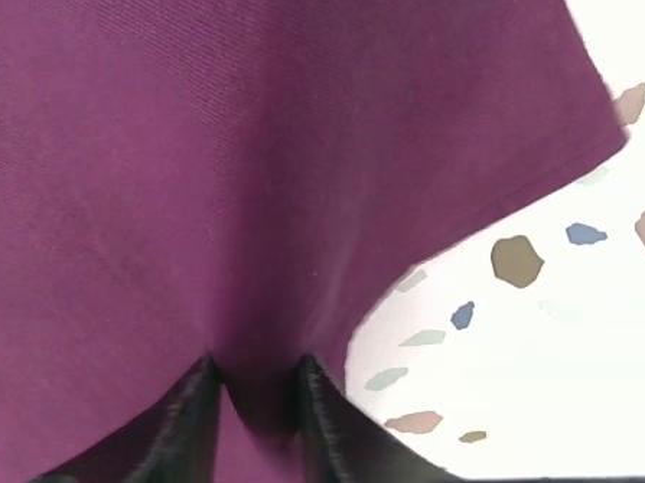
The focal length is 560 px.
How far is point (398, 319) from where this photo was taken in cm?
18.8

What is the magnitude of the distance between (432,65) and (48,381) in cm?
15.0

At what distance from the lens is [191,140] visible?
0.406 ft

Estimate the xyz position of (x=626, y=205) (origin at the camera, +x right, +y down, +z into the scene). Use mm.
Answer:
(87, -10, 165)

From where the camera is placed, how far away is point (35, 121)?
133 mm

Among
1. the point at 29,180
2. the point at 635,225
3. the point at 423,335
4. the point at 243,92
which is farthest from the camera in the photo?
the point at 423,335

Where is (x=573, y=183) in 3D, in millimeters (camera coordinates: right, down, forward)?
(70, -16, 163)

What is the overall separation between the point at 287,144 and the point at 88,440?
13.7 centimetres

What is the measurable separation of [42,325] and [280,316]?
82mm

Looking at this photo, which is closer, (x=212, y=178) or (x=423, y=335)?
(x=212, y=178)

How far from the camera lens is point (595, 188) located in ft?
0.535

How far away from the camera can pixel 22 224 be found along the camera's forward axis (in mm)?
148

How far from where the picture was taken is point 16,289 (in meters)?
0.159

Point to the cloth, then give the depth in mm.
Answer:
[261,401], 145 mm

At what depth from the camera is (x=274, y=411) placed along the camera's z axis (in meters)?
0.147

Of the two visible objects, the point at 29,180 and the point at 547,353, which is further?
the point at 547,353

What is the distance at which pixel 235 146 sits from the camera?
0.395 feet

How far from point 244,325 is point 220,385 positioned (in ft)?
0.056
